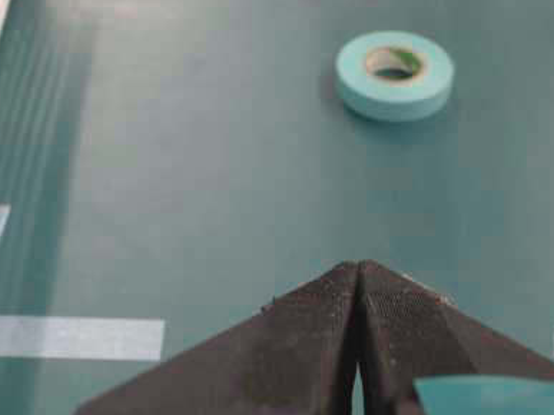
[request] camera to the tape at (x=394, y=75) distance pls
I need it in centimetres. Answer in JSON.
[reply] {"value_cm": 42.7}
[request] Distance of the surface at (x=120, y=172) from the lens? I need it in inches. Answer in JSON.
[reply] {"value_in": 15.0}
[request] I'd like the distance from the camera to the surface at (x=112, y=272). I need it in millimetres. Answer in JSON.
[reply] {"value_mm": 343}
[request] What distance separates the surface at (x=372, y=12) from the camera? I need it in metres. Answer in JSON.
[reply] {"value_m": 0.461}
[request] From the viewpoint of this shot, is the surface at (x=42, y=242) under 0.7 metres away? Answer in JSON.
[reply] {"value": true}
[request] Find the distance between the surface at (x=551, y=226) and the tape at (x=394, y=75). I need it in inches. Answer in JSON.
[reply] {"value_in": 4.4}
